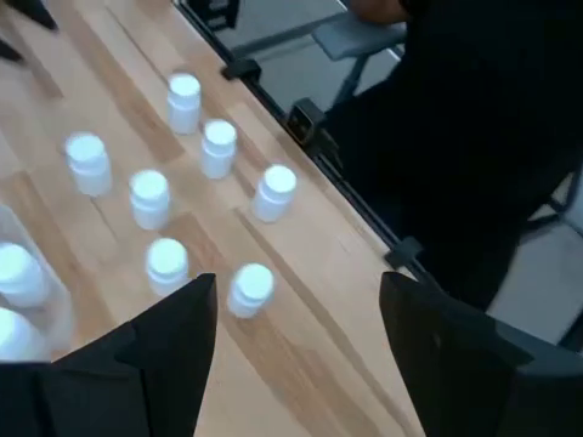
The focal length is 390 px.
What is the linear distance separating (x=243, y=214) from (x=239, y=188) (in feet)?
0.122

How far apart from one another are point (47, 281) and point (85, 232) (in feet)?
0.210

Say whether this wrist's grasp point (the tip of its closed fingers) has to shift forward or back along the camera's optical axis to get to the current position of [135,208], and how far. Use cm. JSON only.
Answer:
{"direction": "forward", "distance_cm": 29.5}

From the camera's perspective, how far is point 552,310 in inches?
57.40

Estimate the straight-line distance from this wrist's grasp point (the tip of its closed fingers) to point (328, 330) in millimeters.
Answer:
354

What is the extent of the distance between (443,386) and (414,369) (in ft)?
0.039

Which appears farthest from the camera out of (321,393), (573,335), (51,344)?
(573,335)

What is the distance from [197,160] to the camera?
505 millimetres

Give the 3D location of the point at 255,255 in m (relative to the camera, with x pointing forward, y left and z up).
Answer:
(0.465, 0.043, -0.044)

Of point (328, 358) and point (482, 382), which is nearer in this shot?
point (482, 382)

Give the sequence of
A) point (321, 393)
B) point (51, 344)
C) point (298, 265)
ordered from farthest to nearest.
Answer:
point (298, 265) > point (321, 393) > point (51, 344)

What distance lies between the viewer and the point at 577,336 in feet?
1.705

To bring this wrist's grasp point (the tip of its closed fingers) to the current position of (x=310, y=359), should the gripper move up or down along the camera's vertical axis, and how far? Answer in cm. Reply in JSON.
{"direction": "down", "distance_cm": 13.3}

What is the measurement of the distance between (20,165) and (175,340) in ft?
1.572

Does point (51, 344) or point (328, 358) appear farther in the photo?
point (328, 358)

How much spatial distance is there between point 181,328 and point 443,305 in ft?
0.175

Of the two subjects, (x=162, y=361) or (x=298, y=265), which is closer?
(x=162, y=361)

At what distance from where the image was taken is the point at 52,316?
0.375 m

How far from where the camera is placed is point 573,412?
4.8cm

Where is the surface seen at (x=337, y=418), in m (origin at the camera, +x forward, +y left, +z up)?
(0.404, -0.046, -0.205)

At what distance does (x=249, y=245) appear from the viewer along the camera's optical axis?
18.45 inches

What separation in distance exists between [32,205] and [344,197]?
0.380m

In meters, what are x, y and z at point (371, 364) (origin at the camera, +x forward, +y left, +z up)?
(0.440, -0.087, -0.163)

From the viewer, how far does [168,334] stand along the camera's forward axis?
0.069 m

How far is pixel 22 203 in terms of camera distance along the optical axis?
419 mm

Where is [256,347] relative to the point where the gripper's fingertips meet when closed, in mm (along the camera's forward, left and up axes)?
(306, 41, -118)

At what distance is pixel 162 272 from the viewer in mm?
356
